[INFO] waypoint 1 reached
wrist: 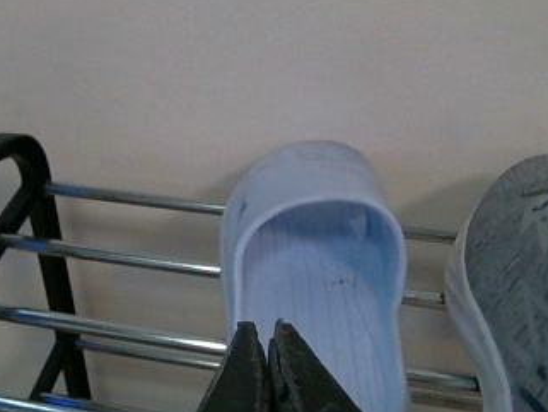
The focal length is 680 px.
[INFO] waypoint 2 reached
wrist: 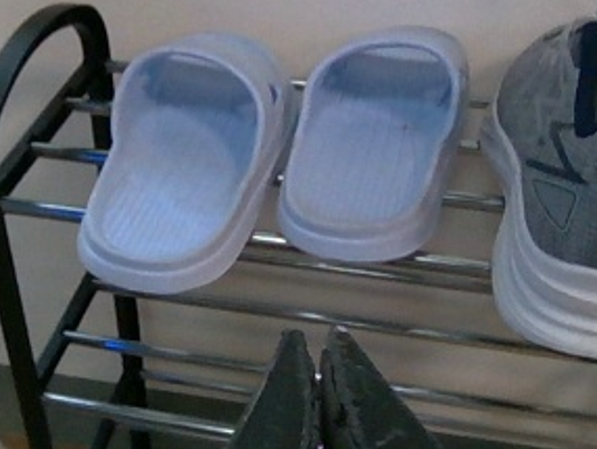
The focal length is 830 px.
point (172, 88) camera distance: 19.0 in.
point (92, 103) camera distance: 20.1 in.
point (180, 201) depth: 17.6 in.
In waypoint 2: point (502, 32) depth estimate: 20.5 in.
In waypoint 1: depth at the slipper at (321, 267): 15.7 in.
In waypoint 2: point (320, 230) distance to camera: 16.7 in.
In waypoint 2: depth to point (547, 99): 14.8 in.
